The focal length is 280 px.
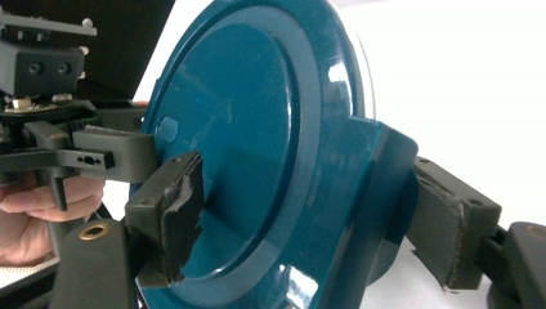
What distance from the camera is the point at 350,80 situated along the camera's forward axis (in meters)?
0.063

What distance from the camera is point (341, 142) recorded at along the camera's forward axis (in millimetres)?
61

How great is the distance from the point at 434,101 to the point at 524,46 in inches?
1.44

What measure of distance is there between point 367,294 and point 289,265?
7.8 cm

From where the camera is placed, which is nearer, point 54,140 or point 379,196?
point 379,196

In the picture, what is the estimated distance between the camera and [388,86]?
0.149m

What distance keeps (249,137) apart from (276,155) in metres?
0.014

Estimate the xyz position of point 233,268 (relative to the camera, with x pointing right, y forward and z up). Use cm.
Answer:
(-1.1, 8.0, -3.3)

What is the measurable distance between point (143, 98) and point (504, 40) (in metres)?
0.423

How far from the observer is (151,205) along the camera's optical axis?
0.199 feet

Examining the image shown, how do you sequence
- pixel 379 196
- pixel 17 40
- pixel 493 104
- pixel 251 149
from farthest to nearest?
pixel 17 40 > pixel 493 104 > pixel 251 149 > pixel 379 196

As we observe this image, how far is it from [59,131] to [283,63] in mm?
124

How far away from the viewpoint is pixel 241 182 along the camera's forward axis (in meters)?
0.083

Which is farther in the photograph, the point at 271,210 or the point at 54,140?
the point at 54,140

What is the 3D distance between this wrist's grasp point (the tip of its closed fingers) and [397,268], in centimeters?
6.2

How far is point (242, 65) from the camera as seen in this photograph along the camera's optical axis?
0.312 ft

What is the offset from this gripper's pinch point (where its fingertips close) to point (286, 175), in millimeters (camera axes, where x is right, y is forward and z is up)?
(-5, -41, 1)

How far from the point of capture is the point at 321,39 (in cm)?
7.1

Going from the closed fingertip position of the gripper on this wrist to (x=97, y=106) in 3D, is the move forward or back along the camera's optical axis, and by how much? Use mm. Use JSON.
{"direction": "forward", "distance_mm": 100}

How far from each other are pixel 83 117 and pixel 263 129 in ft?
0.560

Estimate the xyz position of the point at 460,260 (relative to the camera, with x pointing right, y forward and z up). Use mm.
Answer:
(42, 62, -24)

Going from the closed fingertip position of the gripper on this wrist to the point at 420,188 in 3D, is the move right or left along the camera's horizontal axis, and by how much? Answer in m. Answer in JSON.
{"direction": "right", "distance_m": 0.030}

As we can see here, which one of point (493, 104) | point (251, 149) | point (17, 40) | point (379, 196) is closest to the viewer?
point (379, 196)

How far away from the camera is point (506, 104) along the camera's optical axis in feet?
0.363

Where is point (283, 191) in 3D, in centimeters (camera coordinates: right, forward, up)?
(0.3, 7.2, -1.0)

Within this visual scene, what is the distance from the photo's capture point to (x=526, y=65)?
0.110 m

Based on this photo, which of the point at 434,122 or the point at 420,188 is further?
the point at 434,122
